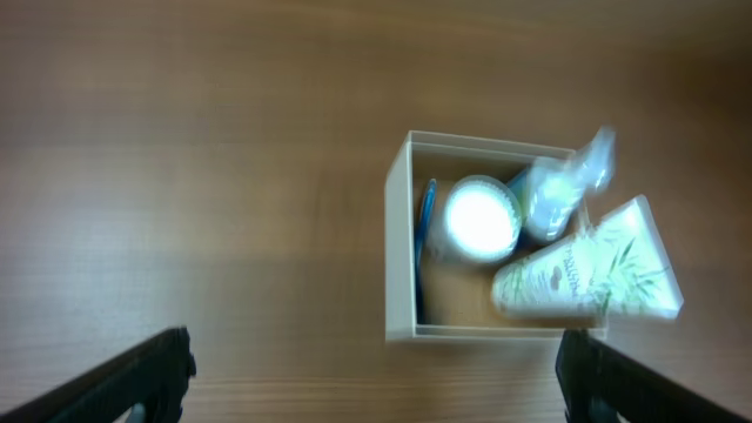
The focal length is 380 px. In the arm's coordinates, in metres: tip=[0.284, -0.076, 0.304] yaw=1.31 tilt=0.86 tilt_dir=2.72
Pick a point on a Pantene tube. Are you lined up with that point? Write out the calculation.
Pantene tube: pixel (602, 274)
Going straight down, the gripper lands at: (317, 361)
Gap right in the image ≈ 0.206 m
Gap up in the image ≈ 0.062 m
Image right, in the arm's axes = (cos(yaw), sin(yaw)) = (cos(1.31), sin(1.31)) = (0.258, 0.966)
Image up, in the arm's axes = (-sin(yaw), cos(yaw)) = (-0.966, 0.258)
Move = gap right * image right + gap up * image up = 0.206 * (0.258, 0.966) + 0.062 * (-0.966, 0.258) = (-0.007, 0.215) m
New position = tip + move = (0.284, -0.076) + (-0.007, 0.215) = (0.277, 0.139) m
Length of the move = sqrt((-0.007)^2 + 0.215^2) = 0.215 m
Lined up (within 0.02 m)? 0.215 >= 0.02, so no
